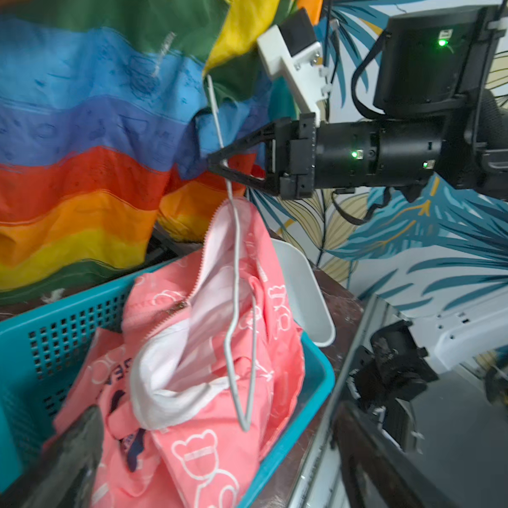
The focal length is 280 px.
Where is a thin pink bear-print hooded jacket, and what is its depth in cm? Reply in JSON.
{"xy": [181, 456], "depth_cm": 20.0}
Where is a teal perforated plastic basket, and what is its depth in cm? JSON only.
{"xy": [26, 355], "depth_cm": 30.5}
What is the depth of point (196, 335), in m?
0.292
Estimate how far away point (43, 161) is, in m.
0.264
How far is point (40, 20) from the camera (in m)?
0.206
